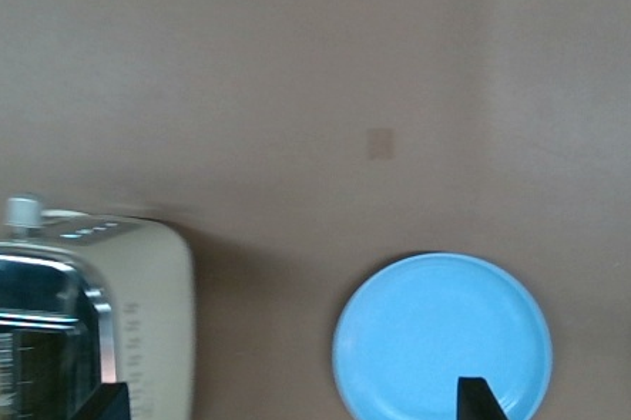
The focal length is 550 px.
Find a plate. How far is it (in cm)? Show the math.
Position in the image: (436, 319)
Edges: (342, 396), (539, 309)
Size in the image = sqrt((539 - 342)**2 + (396 - 309)**2) = 215 px
Physical size ~ 20.1 cm
Distance from the camera = focal length * physical size / size in the image = 550 * 20.1 / 215 = 51.4 cm
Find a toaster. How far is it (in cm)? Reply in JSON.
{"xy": [53, 309], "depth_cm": 36.9}
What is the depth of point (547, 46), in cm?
50.6
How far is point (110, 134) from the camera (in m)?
0.546
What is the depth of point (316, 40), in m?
0.523
